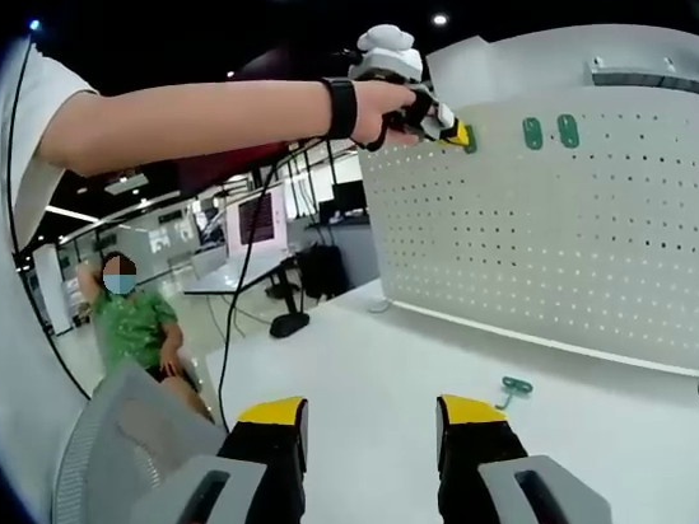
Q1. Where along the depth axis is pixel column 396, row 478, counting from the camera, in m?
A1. Measured from the camera, pixel column 396, row 478 is 0.200m away.

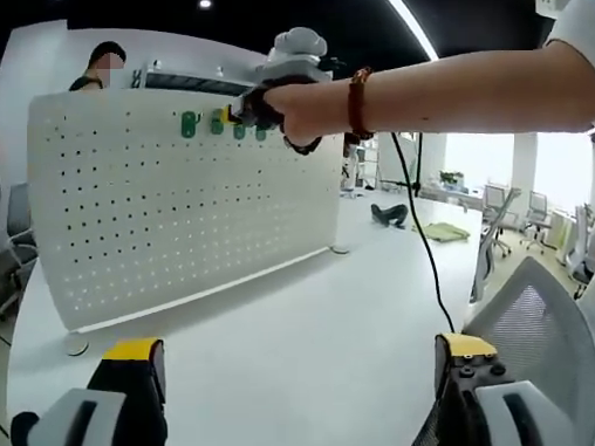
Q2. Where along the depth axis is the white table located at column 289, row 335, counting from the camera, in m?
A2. Measured from the camera, the white table located at column 289, row 335 is 0.359m away.

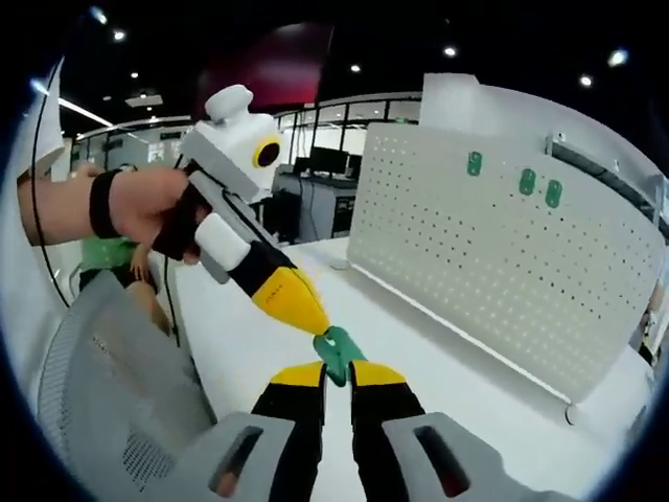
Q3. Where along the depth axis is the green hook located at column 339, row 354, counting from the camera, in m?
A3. Measured from the camera, the green hook located at column 339, row 354 is 0.124m away.

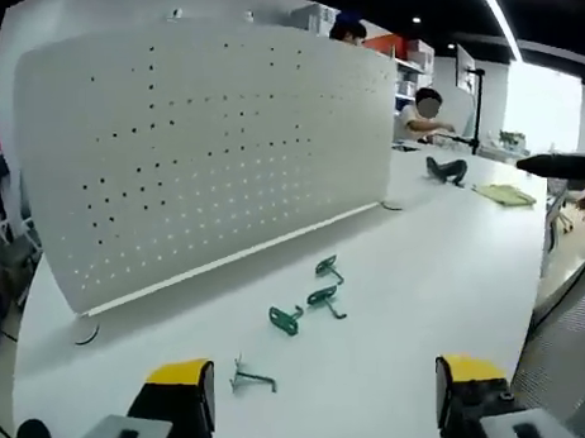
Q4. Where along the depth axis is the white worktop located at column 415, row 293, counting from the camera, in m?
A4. Measured from the camera, the white worktop located at column 415, row 293 is 0.340m away.

